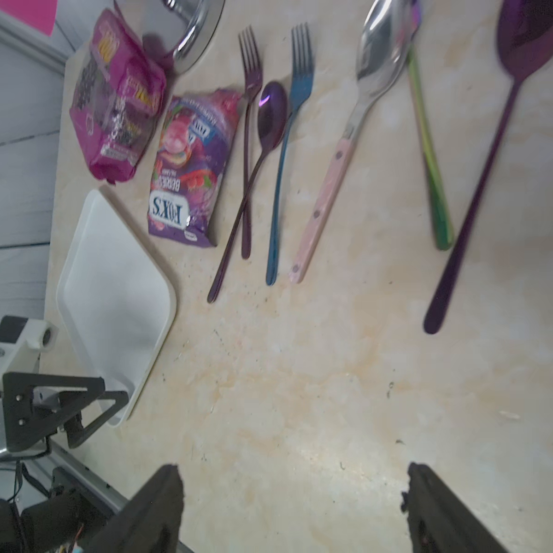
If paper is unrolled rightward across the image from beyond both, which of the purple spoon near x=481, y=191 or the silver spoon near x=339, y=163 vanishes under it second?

the purple spoon

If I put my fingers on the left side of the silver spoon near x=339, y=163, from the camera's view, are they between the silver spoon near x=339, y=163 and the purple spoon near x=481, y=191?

no

